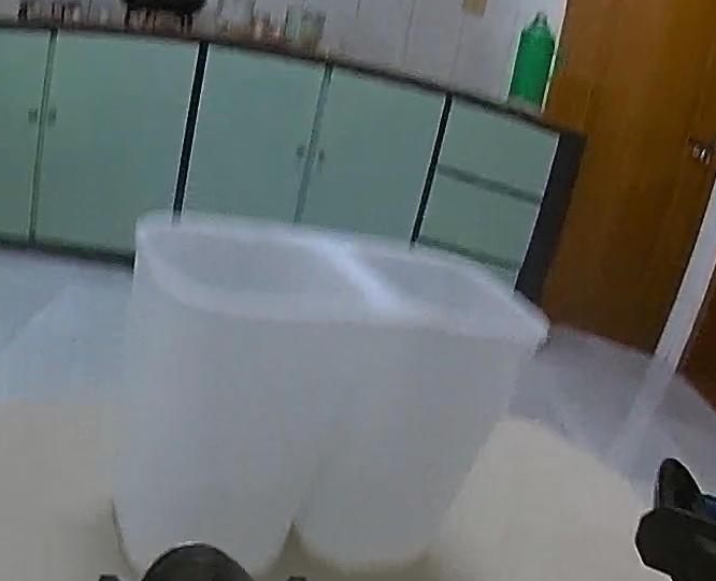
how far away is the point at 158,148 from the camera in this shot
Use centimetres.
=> The point at 158,148 sits about 194.3 centimetres away.
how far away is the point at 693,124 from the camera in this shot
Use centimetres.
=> The point at 693,124 sits about 261.0 centimetres away.
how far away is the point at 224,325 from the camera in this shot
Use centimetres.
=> The point at 224,325 sits about 17.9 centimetres away.
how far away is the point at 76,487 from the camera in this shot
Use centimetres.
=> The point at 76,487 sits about 26.1 centimetres away.
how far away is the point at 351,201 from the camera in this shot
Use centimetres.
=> The point at 351,201 sits about 204.6 centimetres away.
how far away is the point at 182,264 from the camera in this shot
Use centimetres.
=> The point at 182,264 sits about 23.0 centimetres away.
